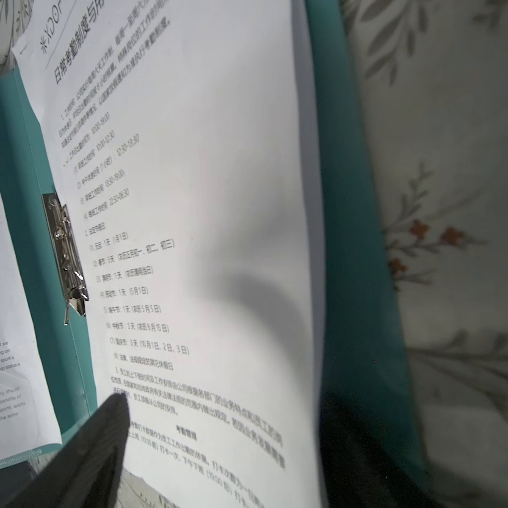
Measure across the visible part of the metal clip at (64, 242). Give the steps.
True size: about 8.8 cm
Edge pixels: (56, 194), (76, 311)
Size in pixels = sqrt((76 - 56)^2 + (311 - 194)^2) = 119 px
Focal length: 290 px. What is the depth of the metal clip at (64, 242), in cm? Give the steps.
Distance = focal length * true size / size in pixels = 290 * 8.8 / 119 = 21.4 cm
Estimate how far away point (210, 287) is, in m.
0.114
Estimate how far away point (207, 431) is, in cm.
13.5
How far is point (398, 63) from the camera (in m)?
0.066
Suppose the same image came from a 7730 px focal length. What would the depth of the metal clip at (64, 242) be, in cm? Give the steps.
Distance = focal length * true size / size in pixels = 7730 * 8.8 / 119 = 571.6 cm
